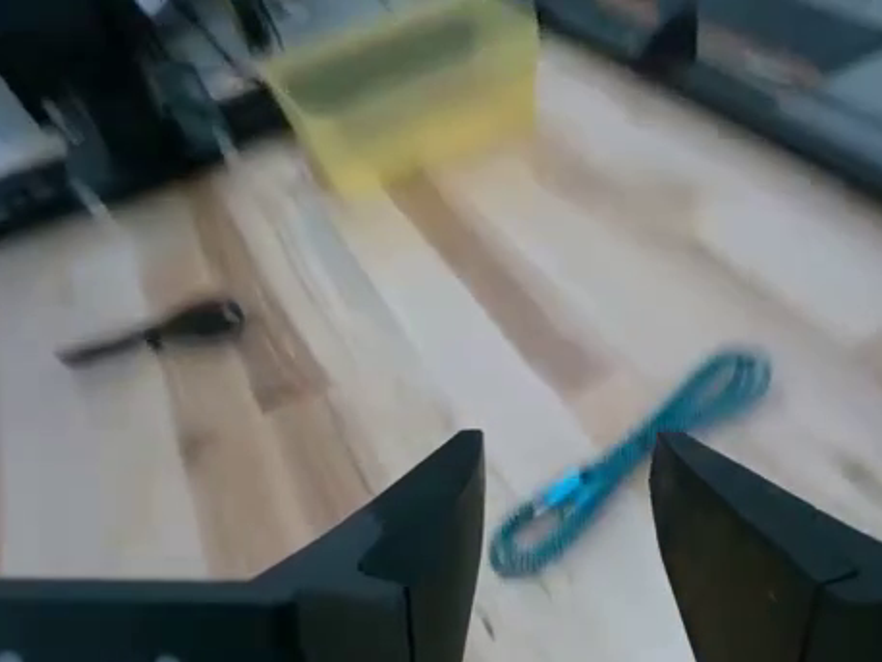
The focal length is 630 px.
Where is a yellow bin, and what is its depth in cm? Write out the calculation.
Pixel: (406, 89)
Edge pixels: (298, 132), (537, 45)
Apparent size = √((537 − 298)² + (132 − 45)²) = 254 px
Physical size ≈ 18.4 cm
Distance = focal length × physical size ÷ apparent size = 630 × 18.4 ÷ 254 = 45.6 cm
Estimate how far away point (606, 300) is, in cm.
34.8
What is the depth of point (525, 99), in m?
0.481
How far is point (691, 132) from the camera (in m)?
0.446
